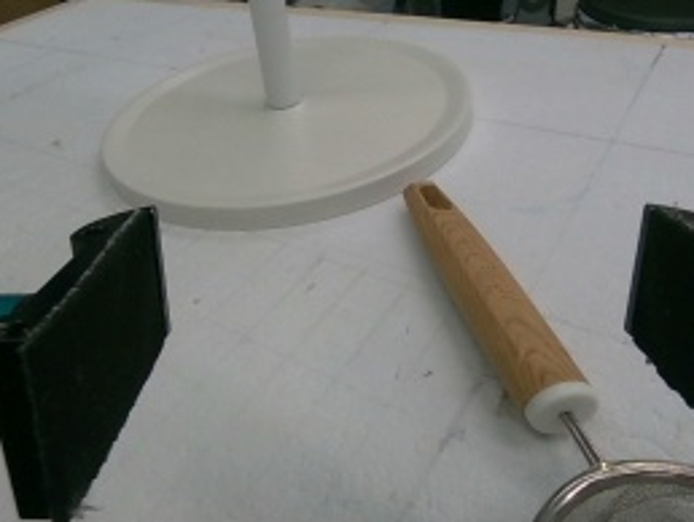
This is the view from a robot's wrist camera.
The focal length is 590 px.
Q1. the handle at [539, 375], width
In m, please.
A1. 0.019m

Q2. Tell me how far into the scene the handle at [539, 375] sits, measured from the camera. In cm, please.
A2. 15.6cm

